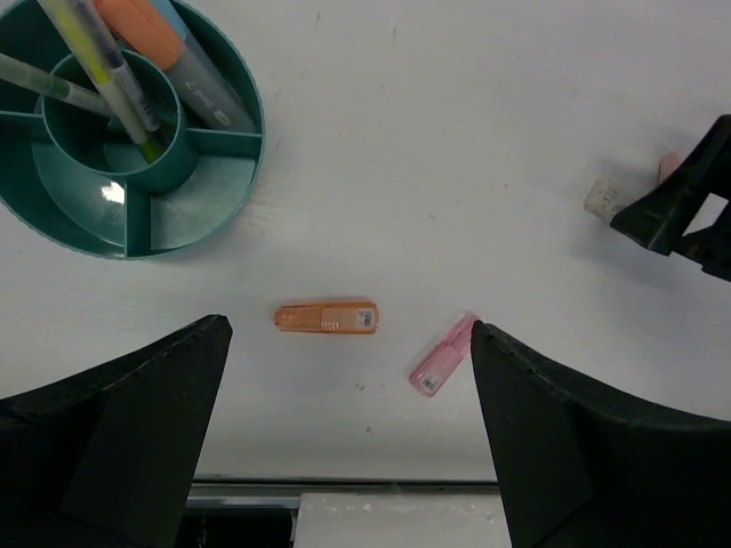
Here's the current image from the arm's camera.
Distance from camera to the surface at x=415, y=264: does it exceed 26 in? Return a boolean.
false
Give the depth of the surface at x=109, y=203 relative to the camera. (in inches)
Estimated at 12.0 in.
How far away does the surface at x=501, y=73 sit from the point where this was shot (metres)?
0.400 m, roughly.
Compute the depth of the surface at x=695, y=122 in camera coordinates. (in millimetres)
Its depth is about 461 mm.
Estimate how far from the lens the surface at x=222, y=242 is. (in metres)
About 0.350 m.
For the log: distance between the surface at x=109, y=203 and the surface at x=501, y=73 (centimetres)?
Roughly 34.0 cm.
